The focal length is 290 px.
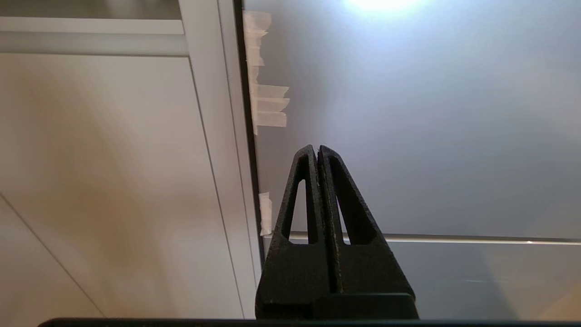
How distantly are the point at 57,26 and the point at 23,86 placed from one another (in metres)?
0.117

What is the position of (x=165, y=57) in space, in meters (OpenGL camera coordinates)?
(-0.177, 0.150, -0.419)

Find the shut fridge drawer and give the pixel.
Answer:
(430, 136)

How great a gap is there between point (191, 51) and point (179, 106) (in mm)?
85

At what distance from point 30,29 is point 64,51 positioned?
4.3 cm

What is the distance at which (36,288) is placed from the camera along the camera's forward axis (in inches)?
28.31

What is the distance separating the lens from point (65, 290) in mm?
763

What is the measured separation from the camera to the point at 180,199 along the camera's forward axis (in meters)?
0.456

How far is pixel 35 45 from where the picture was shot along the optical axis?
1.399ft

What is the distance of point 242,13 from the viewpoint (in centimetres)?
41.3

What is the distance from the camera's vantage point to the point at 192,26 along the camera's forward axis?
1.328 feet

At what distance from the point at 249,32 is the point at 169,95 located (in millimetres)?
150

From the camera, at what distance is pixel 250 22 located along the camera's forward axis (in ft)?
1.362

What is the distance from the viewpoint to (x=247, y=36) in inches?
16.63

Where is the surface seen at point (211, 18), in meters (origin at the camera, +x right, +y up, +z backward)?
(-0.108, 0.199, -0.407)
